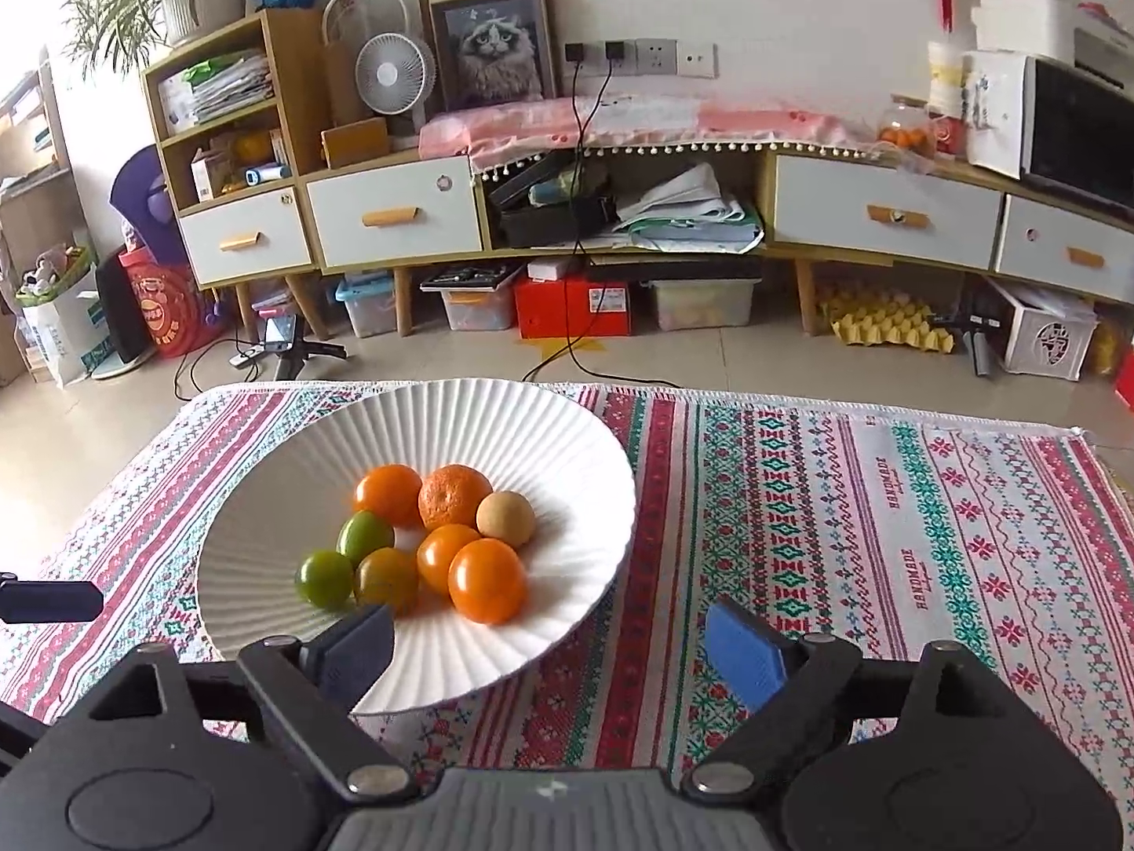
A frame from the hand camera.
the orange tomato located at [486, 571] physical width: 2.9 cm.
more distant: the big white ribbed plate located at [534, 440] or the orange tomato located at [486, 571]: The big white ribbed plate.
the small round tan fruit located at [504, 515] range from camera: 25.0 cm.
